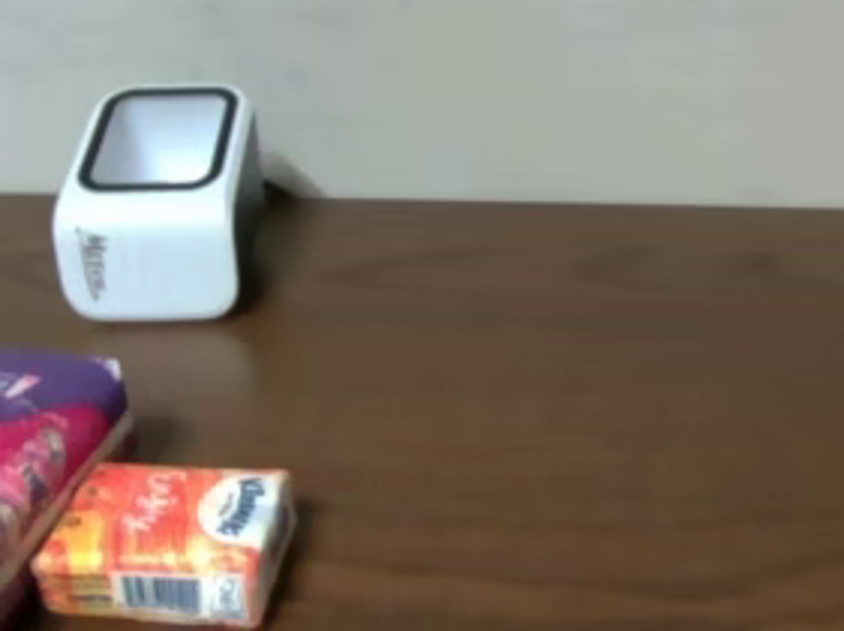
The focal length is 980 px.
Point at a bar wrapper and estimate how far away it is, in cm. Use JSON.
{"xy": [166, 539], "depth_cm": 30.4}
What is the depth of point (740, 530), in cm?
35.2
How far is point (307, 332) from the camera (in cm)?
47.9
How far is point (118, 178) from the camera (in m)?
0.480
